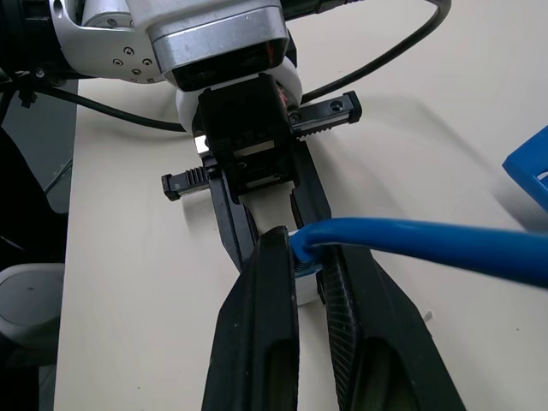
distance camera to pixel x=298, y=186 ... 141 mm
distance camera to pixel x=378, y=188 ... 191 mm
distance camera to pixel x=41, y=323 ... 301 mm
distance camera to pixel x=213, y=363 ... 61 mm
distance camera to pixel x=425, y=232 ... 52 mm
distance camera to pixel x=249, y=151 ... 139 mm
